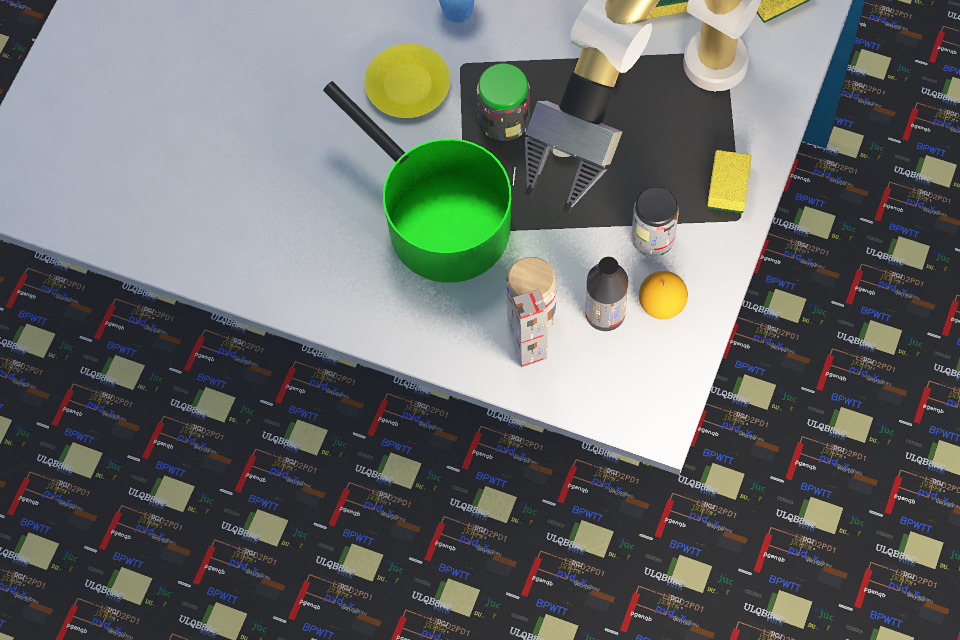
Let me know the depth of the pot at <441, 202>.
A) 18 feet B) 11 feet C) 7 feet D) 28 feet
B
How far is the surface at <784, 205> from me, looking through this camera?
A) 8 feet B) 14 feet
B
For this image, is the jar at <503, 102> less than 30 feet away from the camera?
A) Yes B) No
A
Estimate how far from the lens the plate at <407, 80> is.
A) 6 feet B) 11 feet C) 21 feet
B
Are the camera and the surface at <441, 216> separated by more than 19 feet?
A) Yes B) No
B
